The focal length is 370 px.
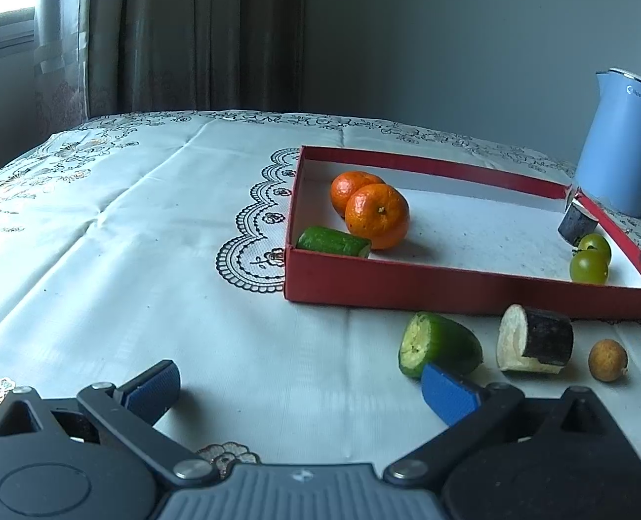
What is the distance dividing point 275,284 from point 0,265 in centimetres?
20.9

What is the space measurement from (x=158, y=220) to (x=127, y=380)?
0.151m

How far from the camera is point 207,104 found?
86.6 cm

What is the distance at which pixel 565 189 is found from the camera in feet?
1.140

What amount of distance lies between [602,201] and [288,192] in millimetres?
497

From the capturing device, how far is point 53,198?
11.31 inches

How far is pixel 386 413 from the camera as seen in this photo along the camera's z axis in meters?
0.145

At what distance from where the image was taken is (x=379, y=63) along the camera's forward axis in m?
1.112

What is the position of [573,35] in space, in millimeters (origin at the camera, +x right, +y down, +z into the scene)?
(834, -740, 820)

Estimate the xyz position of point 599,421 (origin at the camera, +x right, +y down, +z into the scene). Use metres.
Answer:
(0.071, 0.039, 0.066)

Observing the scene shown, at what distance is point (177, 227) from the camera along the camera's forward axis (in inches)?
10.08

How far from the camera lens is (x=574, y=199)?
34.4 centimetres

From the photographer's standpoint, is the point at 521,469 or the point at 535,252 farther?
the point at 535,252

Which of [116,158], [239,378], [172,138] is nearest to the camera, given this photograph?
[239,378]

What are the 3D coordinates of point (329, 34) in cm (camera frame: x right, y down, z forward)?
(4.0, -78.7, 111.3)

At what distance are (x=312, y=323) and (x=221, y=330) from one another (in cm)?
4.7

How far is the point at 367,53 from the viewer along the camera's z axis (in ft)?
3.630

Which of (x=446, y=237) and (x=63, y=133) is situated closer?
(x=446, y=237)

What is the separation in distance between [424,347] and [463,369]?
25mm

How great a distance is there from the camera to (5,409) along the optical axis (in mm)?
64

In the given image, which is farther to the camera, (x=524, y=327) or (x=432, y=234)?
(x=432, y=234)

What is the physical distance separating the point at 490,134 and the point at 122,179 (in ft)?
3.774

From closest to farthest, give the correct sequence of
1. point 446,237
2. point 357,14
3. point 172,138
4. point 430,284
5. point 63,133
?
point 430,284, point 446,237, point 172,138, point 63,133, point 357,14
